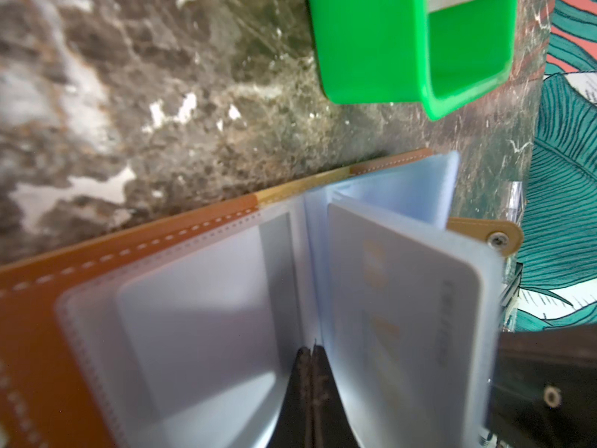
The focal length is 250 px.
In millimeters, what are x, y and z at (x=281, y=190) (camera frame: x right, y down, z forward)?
(-6, -10, 82)

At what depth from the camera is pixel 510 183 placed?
338mm

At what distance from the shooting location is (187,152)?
0.07 meters

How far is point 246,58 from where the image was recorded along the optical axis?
0.07 meters

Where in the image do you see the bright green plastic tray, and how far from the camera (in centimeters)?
(369, 58), 6.8 centimeters

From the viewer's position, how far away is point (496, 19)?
0.10 m

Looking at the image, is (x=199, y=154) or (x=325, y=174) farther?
(x=325, y=174)

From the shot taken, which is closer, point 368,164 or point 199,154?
point 199,154

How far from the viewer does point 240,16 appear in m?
0.07

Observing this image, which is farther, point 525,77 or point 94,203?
point 525,77

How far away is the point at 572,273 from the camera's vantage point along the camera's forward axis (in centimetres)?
47.1

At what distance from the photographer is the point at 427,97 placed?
59mm

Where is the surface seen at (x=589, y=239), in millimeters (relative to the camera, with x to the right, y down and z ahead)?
(545, 27, 447)

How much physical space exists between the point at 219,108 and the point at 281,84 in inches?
0.91

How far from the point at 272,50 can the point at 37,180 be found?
6.4cm

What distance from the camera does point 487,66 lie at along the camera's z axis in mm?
110

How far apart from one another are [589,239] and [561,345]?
0.60 meters

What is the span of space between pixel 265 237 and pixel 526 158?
51.0cm

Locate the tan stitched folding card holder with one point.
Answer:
(74, 271)

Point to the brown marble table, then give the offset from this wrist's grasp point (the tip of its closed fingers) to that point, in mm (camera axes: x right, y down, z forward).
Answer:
[153, 97], offset (-37, -75, -37)
